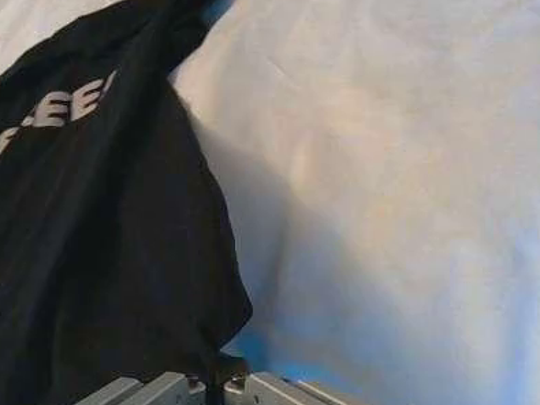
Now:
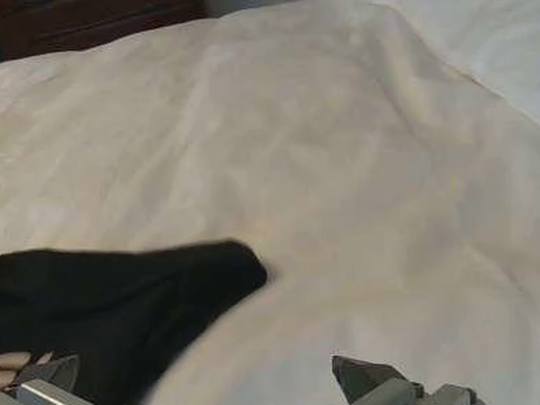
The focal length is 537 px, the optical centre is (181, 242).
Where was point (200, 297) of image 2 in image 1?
[190, 29]
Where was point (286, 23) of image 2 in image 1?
out of view
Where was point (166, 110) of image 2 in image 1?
out of view
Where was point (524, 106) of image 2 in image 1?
out of view
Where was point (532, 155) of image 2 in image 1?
out of view
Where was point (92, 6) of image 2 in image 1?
out of view
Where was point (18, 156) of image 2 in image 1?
out of view
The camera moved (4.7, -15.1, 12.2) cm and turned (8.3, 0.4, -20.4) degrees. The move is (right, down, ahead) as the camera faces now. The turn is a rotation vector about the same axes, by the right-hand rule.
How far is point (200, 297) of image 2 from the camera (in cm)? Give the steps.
In image 1: (190, 29)
Lens distortion: small
Corrected for the turn = (190, 29) rotated by (-8.3, -0.4, 20.4) degrees = (243, 128)
Disparity in y = 128 - 297 = -169 px
Pixels from centre = 128 - 242 = -114 px
Depth = (focal length * move down - pixels from centre * move ahead) / disparity = (537 * (-15.1) - (-114) * 12.2) / (-169) = (-8108.7 - (-1390.8)) / (-169) = -6717.9 / (-169) = 39.8 cm
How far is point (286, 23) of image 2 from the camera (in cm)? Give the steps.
In image 1: out of view, so can't triangulate
Depth: about 111.1 cm
